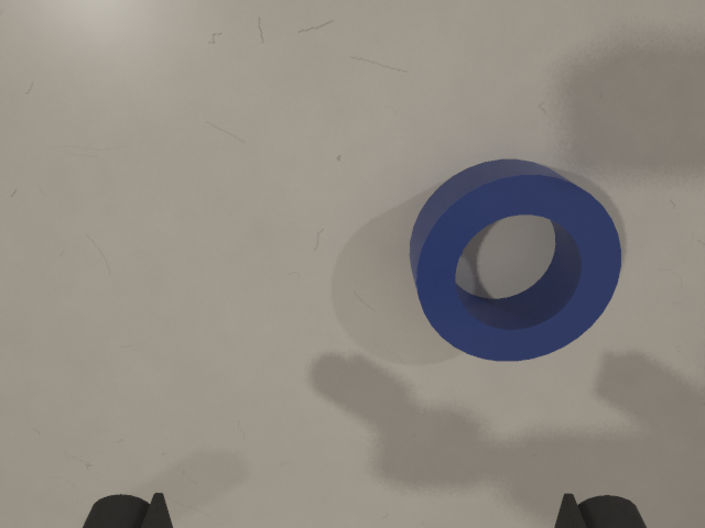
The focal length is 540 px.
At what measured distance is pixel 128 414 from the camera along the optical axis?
17.7 centimetres

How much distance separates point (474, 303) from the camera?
0.154 meters

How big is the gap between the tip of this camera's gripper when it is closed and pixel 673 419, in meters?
0.130

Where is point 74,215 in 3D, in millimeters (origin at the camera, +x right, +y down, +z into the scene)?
(-78, -14, 151)

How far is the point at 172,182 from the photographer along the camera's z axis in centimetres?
14.7

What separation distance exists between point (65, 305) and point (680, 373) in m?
0.192

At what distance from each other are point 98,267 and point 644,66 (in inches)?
6.24

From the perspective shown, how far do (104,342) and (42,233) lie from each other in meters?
0.038

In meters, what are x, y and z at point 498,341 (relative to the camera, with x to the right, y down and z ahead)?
(0.039, 0.021, 0.144)

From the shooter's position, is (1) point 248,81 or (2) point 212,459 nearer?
(1) point 248,81

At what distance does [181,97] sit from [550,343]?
4.62 inches

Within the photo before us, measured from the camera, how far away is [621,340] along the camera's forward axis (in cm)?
16.6

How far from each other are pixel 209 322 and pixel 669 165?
13.8cm

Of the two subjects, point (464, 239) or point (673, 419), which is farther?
point (673, 419)

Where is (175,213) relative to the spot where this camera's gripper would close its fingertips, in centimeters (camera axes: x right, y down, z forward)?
(-5.2, -6.2, 5.1)

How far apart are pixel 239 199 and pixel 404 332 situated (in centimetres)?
6.4

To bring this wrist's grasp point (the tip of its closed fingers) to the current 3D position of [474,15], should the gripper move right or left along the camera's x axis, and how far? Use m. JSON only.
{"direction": "right", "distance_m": 0.028}

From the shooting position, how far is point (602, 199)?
149 mm

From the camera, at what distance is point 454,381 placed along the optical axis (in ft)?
0.563

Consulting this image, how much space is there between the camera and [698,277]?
158 millimetres

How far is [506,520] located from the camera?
0.638 ft

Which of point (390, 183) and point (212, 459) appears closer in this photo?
point (390, 183)

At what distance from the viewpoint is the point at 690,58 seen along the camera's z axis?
0.135m

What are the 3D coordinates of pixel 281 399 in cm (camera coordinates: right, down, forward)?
(-2.3, 4.4, 17.5)

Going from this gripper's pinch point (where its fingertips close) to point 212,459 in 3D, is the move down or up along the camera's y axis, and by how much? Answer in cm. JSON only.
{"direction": "down", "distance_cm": 2.0}
